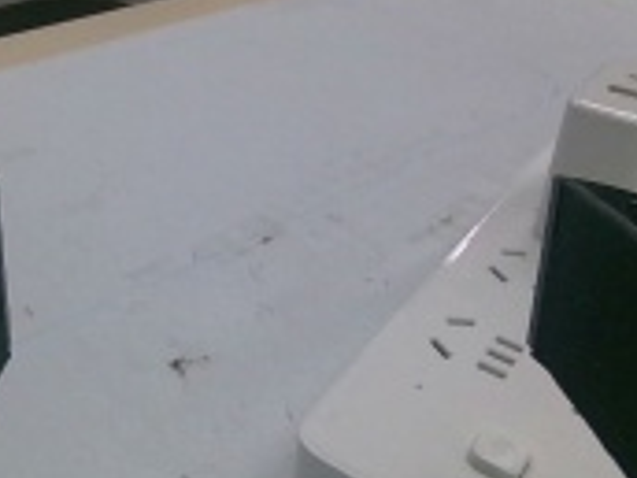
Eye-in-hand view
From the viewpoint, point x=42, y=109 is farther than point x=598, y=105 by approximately 138 millimetres.
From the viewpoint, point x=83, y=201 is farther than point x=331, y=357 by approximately 60 millimetres.
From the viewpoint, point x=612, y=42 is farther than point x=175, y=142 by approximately 145 millimetres.
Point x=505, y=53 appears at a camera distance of 489 millimetres.
